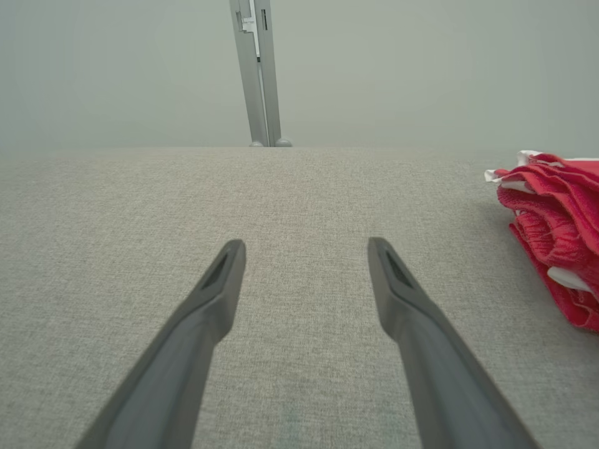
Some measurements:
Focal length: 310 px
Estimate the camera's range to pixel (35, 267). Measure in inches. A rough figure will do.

About 9 in.

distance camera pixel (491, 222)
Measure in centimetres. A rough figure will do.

About 26 cm.

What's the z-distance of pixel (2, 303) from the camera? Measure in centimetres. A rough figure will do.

About 21 cm.

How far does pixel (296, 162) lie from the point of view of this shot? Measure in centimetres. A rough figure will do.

About 37 cm.

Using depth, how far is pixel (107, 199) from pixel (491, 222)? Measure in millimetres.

About 361 mm.

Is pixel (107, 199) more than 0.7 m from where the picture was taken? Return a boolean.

False

